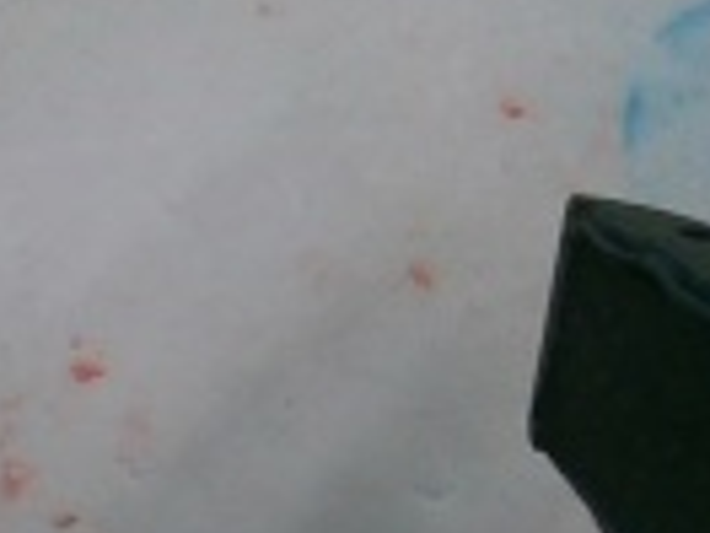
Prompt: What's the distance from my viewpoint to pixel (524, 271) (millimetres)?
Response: 158 mm

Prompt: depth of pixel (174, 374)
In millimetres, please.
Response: 152 mm

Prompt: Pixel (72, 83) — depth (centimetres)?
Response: 17.9 cm

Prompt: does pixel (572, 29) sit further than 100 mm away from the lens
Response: Yep

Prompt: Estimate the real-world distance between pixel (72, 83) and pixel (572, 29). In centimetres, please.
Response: 7.3 cm

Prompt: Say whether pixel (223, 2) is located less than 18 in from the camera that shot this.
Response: Yep

